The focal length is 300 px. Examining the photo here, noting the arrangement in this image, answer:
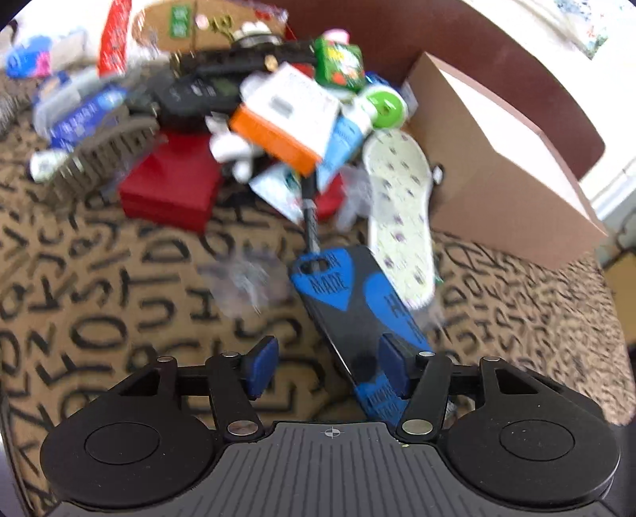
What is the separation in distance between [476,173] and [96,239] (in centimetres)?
31.5

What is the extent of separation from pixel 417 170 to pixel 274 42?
205 mm

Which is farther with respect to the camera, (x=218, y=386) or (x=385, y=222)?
(x=385, y=222)

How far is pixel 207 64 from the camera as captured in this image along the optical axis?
191 millimetres

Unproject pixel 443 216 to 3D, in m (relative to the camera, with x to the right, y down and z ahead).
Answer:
(0.118, -0.056, 0.291)

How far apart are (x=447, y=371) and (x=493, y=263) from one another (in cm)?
29.3

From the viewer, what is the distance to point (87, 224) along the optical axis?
0.533 feet

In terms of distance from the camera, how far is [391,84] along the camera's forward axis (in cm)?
40.1

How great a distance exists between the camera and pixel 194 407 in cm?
13.9

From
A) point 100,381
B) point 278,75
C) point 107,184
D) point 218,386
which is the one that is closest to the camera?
point 218,386

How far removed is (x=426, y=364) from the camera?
0.313 feet

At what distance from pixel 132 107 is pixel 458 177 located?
303 millimetres

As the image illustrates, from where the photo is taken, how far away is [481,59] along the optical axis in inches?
13.55

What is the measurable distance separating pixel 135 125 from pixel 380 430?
0.722ft

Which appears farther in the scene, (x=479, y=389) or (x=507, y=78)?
(x=507, y=78)

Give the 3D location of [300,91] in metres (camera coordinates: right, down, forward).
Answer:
(-0.025, -0.151, 0.216)

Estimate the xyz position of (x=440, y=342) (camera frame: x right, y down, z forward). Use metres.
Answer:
(0.092, 0.060, 0.233)

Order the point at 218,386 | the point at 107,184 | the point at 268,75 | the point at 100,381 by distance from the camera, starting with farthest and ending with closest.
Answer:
the point at 268,75, the point at 107,184, the point at 100,381, the point at 218,386

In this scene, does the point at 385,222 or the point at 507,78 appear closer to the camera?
the point at 385,222

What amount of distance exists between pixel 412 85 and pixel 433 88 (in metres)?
0.07

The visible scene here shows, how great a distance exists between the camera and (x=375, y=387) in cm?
15.3

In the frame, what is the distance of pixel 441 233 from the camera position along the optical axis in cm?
31.4

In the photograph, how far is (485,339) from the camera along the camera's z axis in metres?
0.26
